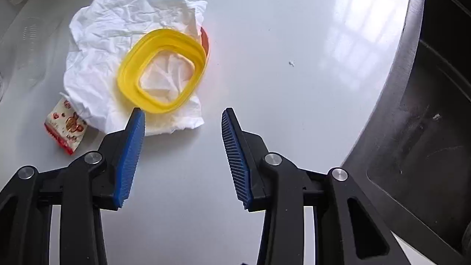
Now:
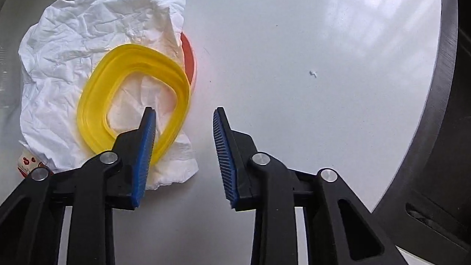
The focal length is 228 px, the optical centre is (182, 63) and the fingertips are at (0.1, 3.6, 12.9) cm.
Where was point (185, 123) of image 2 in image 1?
[198, 89]
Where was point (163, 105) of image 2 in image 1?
[183, 74]
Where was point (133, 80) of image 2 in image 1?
[162, 56]
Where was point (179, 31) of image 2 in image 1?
[200, 25]
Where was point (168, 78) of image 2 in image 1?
[190, 55]
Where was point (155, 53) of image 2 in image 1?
[183, 37]
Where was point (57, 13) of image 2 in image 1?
[107, 1]
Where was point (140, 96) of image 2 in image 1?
[167, 67]
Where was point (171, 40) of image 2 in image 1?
[194, 31]
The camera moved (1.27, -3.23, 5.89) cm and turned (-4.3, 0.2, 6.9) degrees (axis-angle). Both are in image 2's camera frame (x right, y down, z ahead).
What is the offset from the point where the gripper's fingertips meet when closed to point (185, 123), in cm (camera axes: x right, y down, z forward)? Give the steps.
Match in image 1: (198, 89)
Lens distortion: small
Without the rotation = (198, 89) rotated by (4.3, -0.2, -6.9) degrees = (199, 70)
Shift in y = 70 - 123 = -53 px
Pixels from centre = 70 - 63 = 7 px
Depth = (focal length * move down - pixels from centre * move ahead) / shift = (228 * (-3.23) - 7 * 5.89) / (-53) = (-736.44 - 41.23) / (-53) = -777.67 / (-53) = 14.7 cm
Right of the camera = (x - centre x) * depth / focal length = (185 - 182) * 14.7 / 228 = 0.2 cm
Down from the camera = (y - centre y) * depth / focal length = (123 - 63) * 14.7 / 228 = 3.9 cm
Offset = (right, down, depth) - fingertips = (0.2, 3.9, 14.7) - (0.1, 3.6, 12.9) = (0.1, 0.3, 1.8) cm
Between the fingers? no
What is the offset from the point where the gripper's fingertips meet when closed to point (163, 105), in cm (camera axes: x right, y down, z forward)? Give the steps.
Match in image 1: (183, 74)
Lens distortion: small
Without the rotation = (183, 74) rotated by (4.3, -0.2, -6.9) degrees = (182, 57)
Shift in y = 57 - 105 = -48 px
Pixels from centre = 57 - 63 = -6 px
Depth = (focal length * move down - pixels from centre * move ahead) / shift = (228 * (-3.23) - (-6) * 5.89) / (-48) = (-736.44 - (-35.34)) / (-48) = -701.1 / (-48) = 14.6 cm
Right of the camera = (x - centre x) * depth / focal length = (163 - 182) * 14.6 / 228 = -1.2 cm
Down from the camera = (y - centre y) * depth / focal length = (105 - 63) * 14.6 / 228 = 2.7 cm
Offset = (right, down, depth) - fingertips = (-1.2, 2.7, 14.6) - (0.1, 3.6, 12.9) = (-1.3, -0.9, 1.7) cm
Between the fingers? no
